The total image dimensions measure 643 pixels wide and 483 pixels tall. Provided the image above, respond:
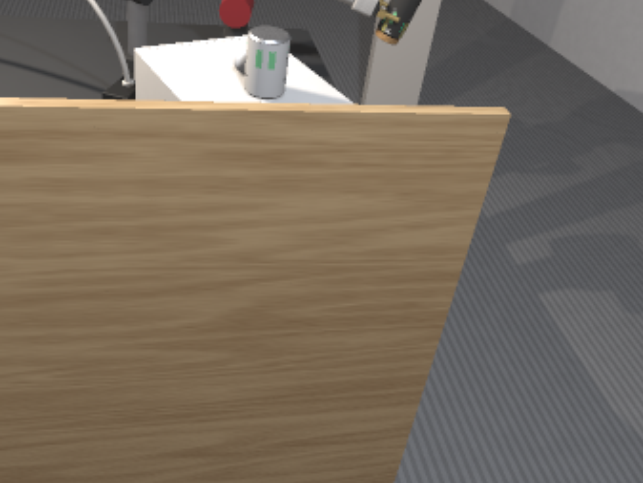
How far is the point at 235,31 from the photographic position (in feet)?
5.149

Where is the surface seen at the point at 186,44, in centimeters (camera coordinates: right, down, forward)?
(-27.0, -39.2, 134.5)

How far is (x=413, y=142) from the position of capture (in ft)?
2.894

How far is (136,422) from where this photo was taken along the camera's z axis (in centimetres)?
111.7

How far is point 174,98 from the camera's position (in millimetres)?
1184

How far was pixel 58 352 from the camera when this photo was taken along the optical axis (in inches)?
38.85

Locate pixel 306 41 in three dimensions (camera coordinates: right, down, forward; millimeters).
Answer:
(-43, -560, 1886)

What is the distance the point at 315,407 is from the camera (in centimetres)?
118.8

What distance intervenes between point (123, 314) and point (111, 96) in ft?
1.981

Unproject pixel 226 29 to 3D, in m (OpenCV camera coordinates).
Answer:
(-0.223, -0.495, 1.576)

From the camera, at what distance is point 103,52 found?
65.54 inches

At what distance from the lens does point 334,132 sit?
0.849 metres

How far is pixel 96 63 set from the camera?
63.42 inches
